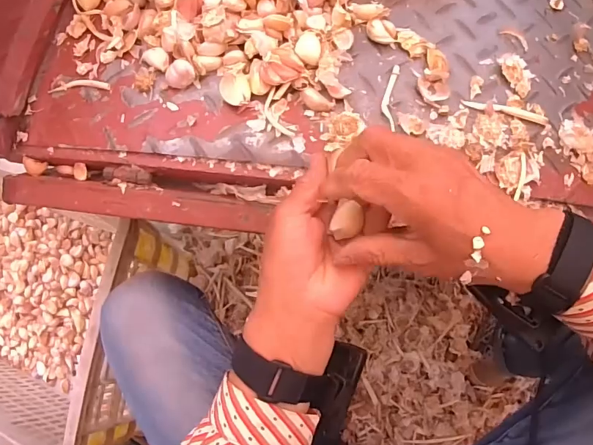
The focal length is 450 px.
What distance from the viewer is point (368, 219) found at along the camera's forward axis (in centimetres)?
30.5

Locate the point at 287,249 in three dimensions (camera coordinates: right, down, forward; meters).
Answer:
(-0.006, 0.017, 0.280)

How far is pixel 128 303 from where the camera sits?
1.342 ft

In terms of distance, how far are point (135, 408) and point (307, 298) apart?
0.838 feet

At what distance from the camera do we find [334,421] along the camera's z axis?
304 millimetres

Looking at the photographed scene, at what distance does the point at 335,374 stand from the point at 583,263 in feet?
0.581

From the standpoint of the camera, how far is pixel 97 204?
1.200ft

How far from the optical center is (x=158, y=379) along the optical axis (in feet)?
1.282

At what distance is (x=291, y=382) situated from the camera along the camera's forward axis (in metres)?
0.272

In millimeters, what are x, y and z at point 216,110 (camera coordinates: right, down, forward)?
(-69, -95, 374)

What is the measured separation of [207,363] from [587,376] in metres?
0.348

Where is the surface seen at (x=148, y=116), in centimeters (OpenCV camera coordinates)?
(-13.2, -9.3, 37.6)

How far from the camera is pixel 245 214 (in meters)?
0.365

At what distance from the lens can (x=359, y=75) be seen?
0.379 metres

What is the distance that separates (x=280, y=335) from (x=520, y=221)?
159 millimetres

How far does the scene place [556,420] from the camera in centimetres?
31.5
